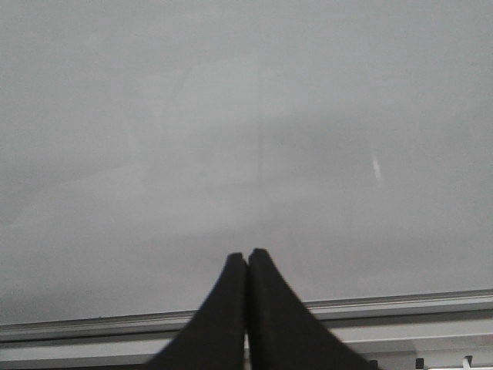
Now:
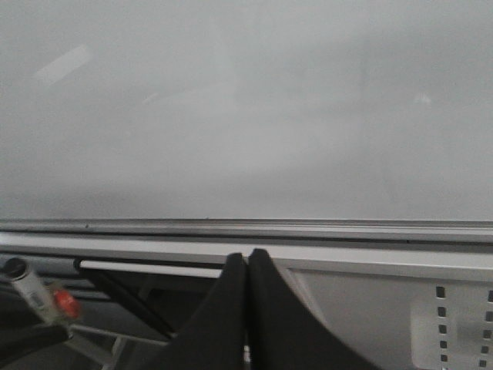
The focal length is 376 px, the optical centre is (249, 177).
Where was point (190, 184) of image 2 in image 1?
[85, 281]
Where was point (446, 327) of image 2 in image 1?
out of view
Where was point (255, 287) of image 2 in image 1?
on the gripper
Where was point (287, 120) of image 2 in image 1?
[179, 216]
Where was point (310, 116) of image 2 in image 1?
[199, 212]
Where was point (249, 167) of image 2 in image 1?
[146, 261]
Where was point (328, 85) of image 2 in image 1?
[212, 186]
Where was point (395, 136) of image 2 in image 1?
[274, 228]
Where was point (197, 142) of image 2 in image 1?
[92, 239]
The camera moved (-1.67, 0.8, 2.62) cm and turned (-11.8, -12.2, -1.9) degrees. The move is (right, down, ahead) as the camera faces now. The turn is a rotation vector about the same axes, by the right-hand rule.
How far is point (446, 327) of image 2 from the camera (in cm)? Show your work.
Match in image 1: out of view, so can't triangulate
Depth by eye ~ 40.8 cm
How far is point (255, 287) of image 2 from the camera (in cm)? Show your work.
Match in image 1: it moves with the camera, so can't triangulate
Depth by eye ~ 9.0 cm
